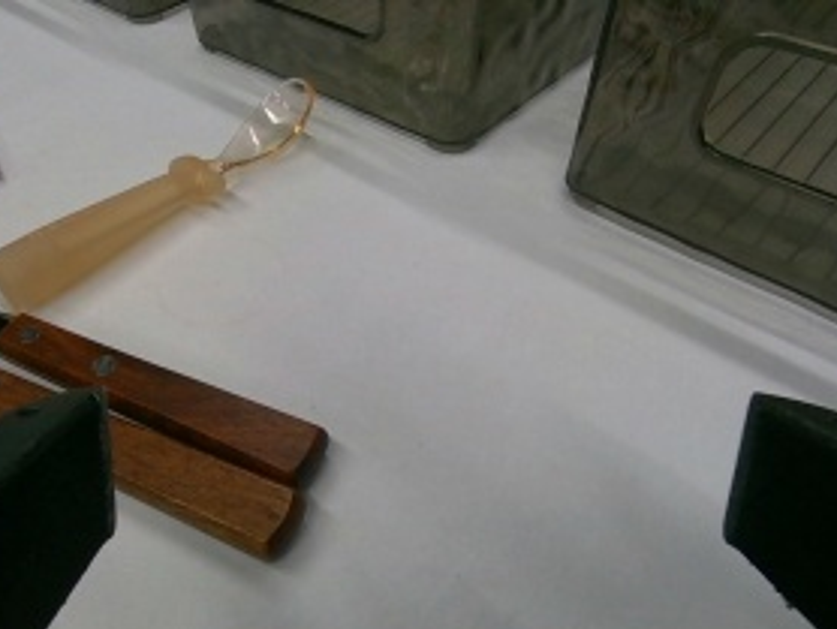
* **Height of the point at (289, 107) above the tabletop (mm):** 0
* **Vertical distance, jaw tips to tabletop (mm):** 43
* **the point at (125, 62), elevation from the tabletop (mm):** 0
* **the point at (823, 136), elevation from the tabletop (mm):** 27
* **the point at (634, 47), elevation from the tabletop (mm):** 49
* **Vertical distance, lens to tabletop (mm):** 135
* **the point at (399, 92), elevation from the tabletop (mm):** 16
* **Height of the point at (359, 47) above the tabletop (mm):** 27
